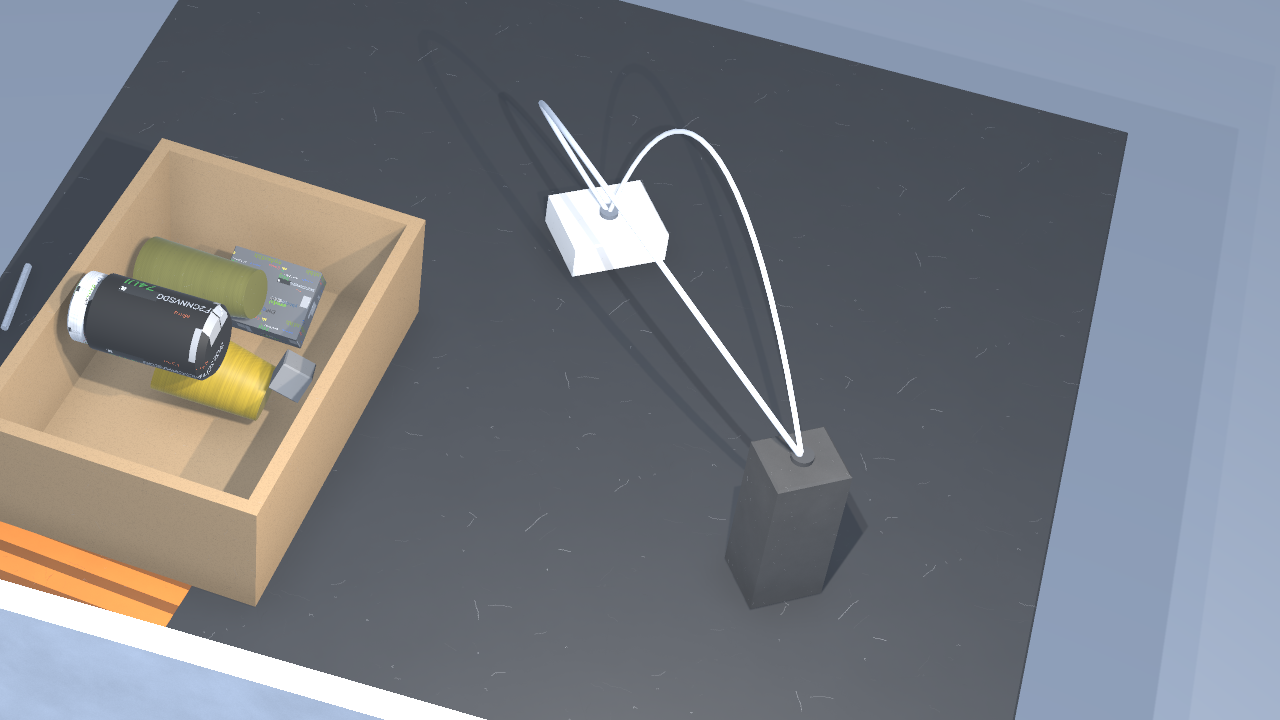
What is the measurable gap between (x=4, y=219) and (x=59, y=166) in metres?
0.12

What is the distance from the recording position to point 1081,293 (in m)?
2.53

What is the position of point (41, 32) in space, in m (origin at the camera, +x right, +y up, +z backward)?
(-0.838, 0.458, -3.569)

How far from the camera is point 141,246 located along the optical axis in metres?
2.35

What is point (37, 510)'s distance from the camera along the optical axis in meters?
2.15

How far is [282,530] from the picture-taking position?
215.9 centimetres

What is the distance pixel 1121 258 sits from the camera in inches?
138.33

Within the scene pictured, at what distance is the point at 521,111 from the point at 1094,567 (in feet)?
3.23

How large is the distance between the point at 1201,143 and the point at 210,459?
1924mm

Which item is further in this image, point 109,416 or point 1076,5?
point 1076,5

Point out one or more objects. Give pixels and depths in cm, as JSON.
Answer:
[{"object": "cup", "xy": [202, 276], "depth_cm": 230.3}, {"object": "block", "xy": [292, 376], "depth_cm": 221.8}]

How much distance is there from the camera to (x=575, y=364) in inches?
93.93

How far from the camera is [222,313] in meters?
2.17

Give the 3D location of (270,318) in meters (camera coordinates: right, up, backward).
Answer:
(-0.338, 0.038, -2.334)

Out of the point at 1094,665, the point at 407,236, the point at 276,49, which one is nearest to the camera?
the point at 407,236

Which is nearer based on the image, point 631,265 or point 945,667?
point 945,667

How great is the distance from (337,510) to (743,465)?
37.2 centimetres

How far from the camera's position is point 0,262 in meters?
3.26
